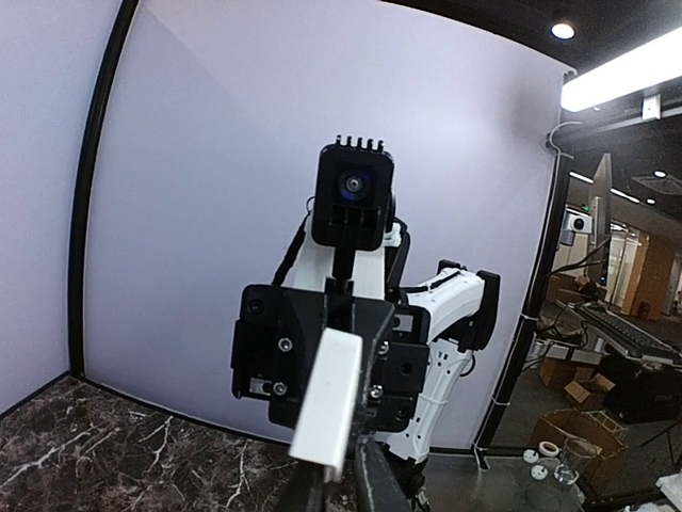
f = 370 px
Estimate the camera's range to pixel x=159, y=59. In centimetres, please. Round it. Reply in plain English.
Close to 67 cm.

Does pixel x=385, y=29 fall at a range of less than 30 cm from the camera? (Y/N)
N

Can you see whether pixel x=33, y=160 or pixel x=574, y=254 is farther from the camera? Reply in plain English.
Pixel x=574, y=254, by depth.

Pixel x=346, y=133: less than 40 cm from camera? (Y/N)
N

Give the depth of pixel x=83, y=246 relative to the camera. In centimetres, please. Round it. Reply in plain English.
Somewhere near 73 cm.

